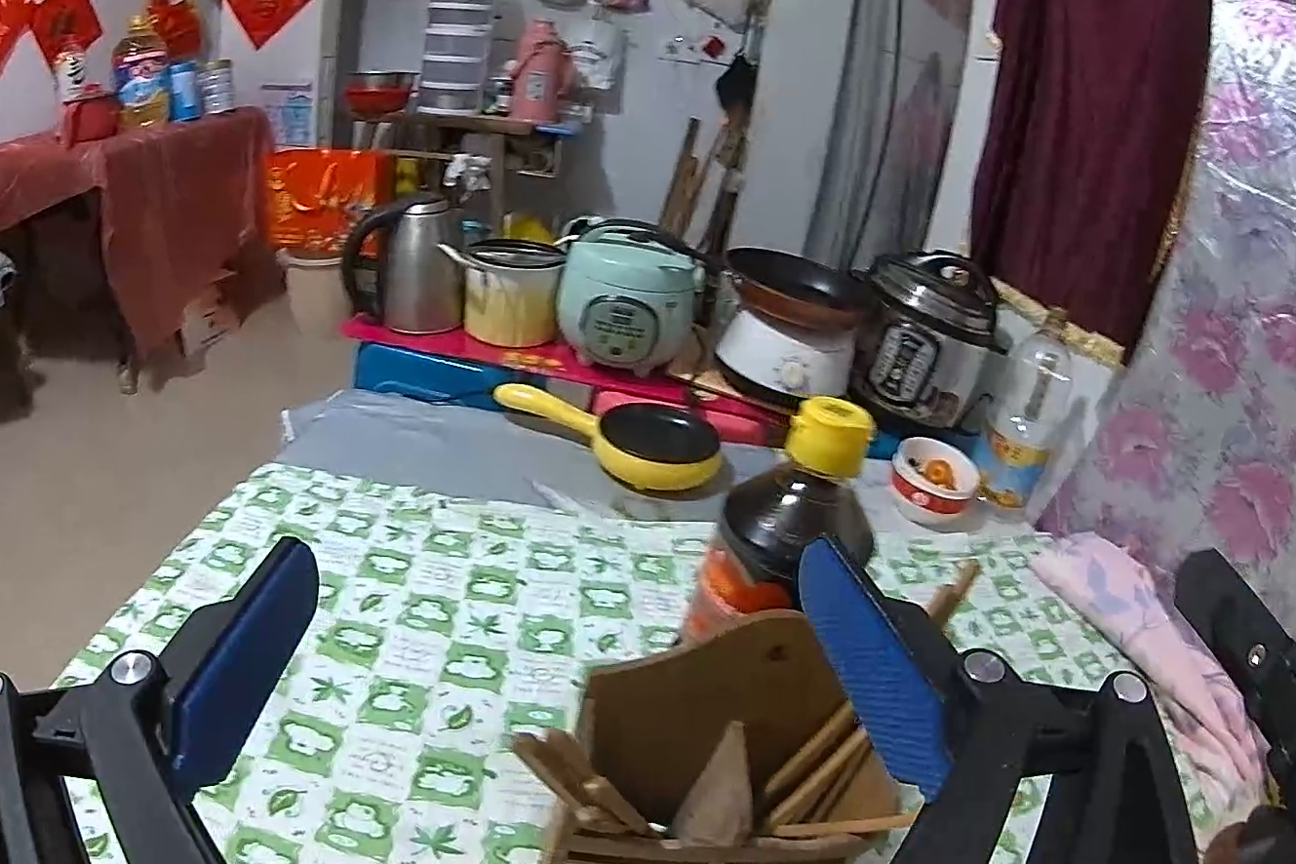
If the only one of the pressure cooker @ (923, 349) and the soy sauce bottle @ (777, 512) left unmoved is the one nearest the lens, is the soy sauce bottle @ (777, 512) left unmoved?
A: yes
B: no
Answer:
A: yes
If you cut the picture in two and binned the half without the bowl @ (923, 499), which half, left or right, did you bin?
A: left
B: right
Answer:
A: left
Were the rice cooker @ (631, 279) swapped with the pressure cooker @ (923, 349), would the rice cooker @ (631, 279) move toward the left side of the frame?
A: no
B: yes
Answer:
A: no
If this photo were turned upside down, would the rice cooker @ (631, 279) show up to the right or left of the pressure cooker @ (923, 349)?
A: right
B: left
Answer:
A: right
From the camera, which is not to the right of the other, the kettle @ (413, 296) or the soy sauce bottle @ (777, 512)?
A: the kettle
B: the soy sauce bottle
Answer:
A: the kettle
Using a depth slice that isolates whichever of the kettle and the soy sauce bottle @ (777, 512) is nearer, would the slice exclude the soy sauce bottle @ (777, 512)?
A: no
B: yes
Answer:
A: no
